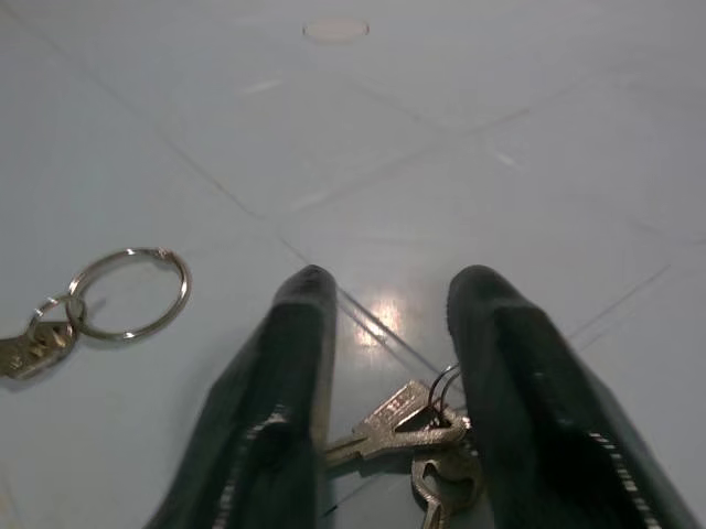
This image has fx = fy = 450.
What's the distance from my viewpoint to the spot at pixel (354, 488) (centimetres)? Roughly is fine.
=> 11
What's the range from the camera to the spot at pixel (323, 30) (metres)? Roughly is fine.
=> 0.32
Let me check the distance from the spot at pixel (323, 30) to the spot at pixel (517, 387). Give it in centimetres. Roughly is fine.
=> 32
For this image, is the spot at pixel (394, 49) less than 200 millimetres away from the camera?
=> No.
